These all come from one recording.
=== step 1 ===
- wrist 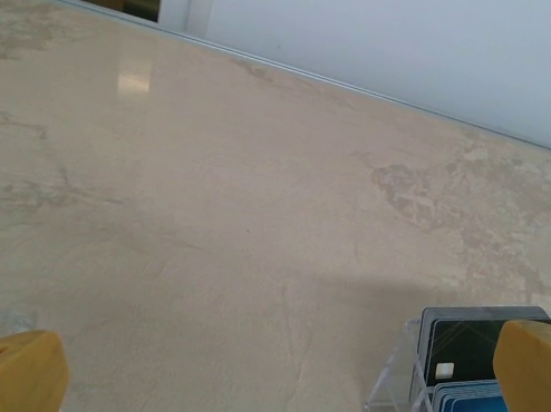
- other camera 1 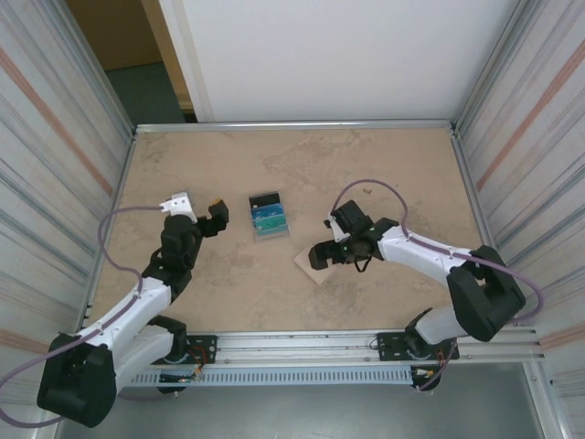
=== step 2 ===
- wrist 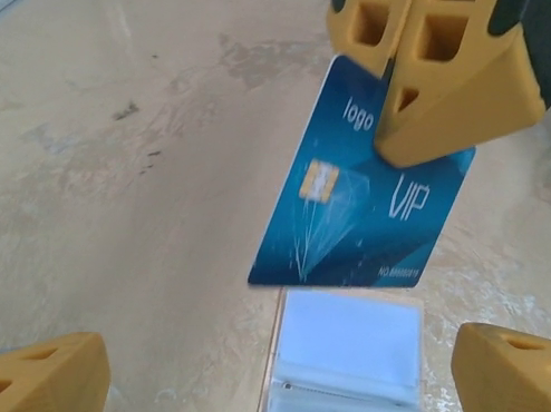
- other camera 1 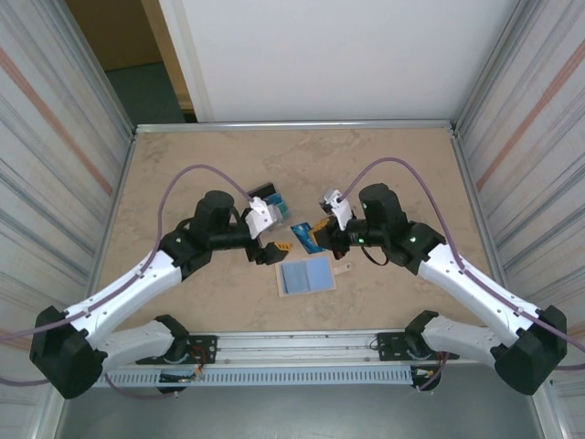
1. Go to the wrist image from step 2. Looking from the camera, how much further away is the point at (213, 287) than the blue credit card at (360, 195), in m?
0.229 meters farther.
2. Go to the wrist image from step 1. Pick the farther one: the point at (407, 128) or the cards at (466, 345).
The point at (407, 128) is deeper.
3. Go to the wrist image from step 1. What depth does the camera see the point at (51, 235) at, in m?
Maybe 0.276 meters.
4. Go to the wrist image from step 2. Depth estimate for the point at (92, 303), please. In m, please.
Depth: 0.332 meters.
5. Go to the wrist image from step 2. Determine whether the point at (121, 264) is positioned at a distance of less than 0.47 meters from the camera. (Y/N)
Y
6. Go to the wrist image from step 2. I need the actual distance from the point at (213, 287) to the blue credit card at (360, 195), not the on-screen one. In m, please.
About 0.248 meters apart.
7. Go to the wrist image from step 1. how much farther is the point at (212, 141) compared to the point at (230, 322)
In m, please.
My estimate is 0.109 meters.
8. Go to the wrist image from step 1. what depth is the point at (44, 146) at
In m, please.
Somewhere near 0.321 meters.
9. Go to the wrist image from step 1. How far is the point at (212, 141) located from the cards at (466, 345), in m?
~0.253 meters
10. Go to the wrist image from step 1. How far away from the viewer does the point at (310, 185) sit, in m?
Maybe 0.382 meters.
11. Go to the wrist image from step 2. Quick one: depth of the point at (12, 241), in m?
That's 0.366 meters.
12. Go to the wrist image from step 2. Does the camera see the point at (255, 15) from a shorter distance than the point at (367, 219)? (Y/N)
N
